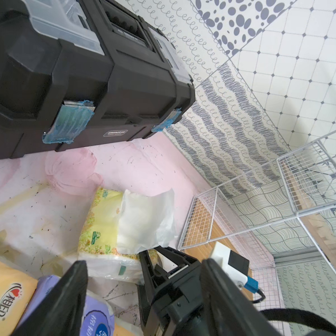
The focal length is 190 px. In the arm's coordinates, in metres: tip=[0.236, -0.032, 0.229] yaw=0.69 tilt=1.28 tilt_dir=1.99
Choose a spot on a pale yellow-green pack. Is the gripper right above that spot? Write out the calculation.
Pale yellow-green pack: at (108, 230)
Spot straight below the gripper: (21, 306)
Offset right in the picture ≈ 0.050 m
Offset up in the picture ≈ 0.072 m
Picture right, in the arm's axes = (cos(yaw), sin(yaw)) = (cos(0.69), sin(0.69)) = (0.771, 0.637)
Picture up, in the arm's axes = (-sin(yaw), cos(yaw)) = (-0.637, 0.771)
Move = offset right × picture right + offset up × picture up = 0.050 × (0.771, 0.637) + 0.072 × (-0.637, 0.771) = (-0.007, 0.087) m
Target = tip + move = (0.236, -0.032) + (-0.007, 0.087) = (0.229, 0.055) m
Distance to move = √((-0.007)² + 0.087²) = 0.087 m
Lined up (within 0.02 m)? 0.087 ≥ 0.02, so no
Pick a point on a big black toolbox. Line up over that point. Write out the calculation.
Big black toolbox: at (68, 73)
Spot straight below the gripper: (21, 306)
Offset right in the picture ≈ -0.068 m, ignoring height (the point only appears right of the landing spot because of the viewpoint)
Offset up in the picture ≈ 0.161 m
Picture right, in the arm's axes = (cos(yaw), sin(yaw)) = (cos(0.69), sin(0.69)) = (0.771, 0.637)
Picture up, in the arm's axes = (-sin(yaw), cos(yaw)) = (-0.637, 0.771)
Move = offset right × picture right + offset up × picture up = -0.068 × (0.771, 0.637) + 0.161 × (-0.637, 0.771) = (-0.155, 0.081) m
Target = tip + move = (0.236, -0.032) + (-0.155, 0.081) = (0.081, 0.049) m
Distance to move = √((-0.155)² + 0.081²) = 0.175 m
Lined up already (within 0.02 m)? 0.175 ≥ 0.02, so no
